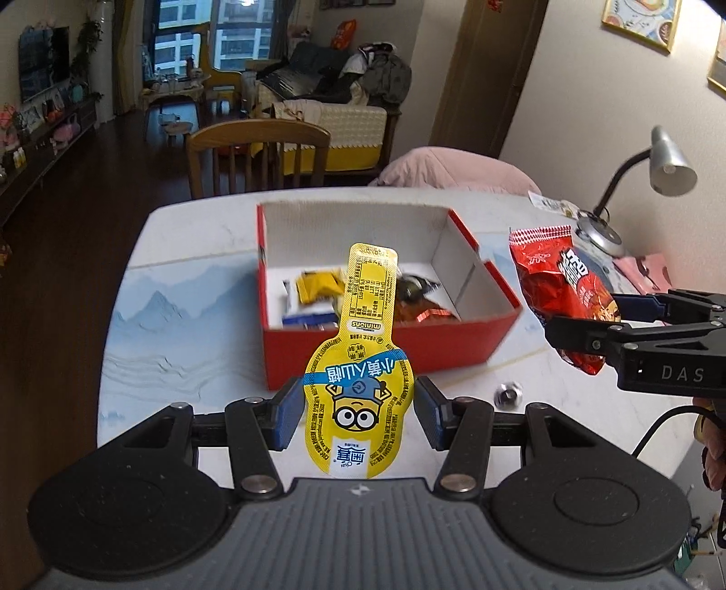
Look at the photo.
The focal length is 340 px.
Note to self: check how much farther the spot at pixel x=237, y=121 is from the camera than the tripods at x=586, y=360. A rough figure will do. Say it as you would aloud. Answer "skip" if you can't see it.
skip
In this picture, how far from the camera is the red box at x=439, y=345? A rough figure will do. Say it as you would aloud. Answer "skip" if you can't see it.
thirty-four centimetres
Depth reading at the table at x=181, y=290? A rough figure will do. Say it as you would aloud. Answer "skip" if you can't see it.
forty-two centimetres
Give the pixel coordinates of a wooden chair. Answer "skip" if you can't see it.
x=258, y=131
